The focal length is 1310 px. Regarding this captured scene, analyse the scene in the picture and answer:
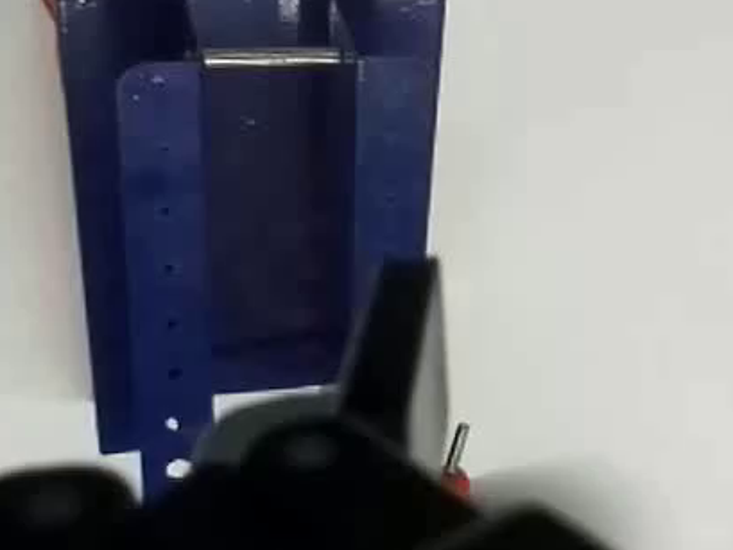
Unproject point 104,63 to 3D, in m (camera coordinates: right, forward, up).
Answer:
(-0.081, 0.445, 0.068)

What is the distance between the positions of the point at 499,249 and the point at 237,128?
5.16 inches

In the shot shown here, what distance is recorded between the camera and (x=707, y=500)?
0.641 m

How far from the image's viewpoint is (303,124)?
479 millimetres

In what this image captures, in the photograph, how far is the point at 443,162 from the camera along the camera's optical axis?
525 millimetres

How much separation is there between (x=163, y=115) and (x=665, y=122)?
20.8cm

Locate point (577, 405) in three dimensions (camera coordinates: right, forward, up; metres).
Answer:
(0.097, 0.598, -0.060)

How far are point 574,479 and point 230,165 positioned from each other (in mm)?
247

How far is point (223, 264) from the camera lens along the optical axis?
0.500 metres

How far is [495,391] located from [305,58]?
7.58 inches

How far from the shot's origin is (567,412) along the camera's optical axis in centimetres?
60.0

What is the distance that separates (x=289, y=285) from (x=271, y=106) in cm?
7.3

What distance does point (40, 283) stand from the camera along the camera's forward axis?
0.517 meters

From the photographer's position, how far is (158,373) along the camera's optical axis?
1.595 feet

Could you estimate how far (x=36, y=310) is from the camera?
1.711ft

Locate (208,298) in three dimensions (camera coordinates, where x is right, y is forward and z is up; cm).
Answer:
(-5.3, 47.4, -0.8)

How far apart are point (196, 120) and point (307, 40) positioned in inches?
2.36

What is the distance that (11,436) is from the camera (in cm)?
54.7
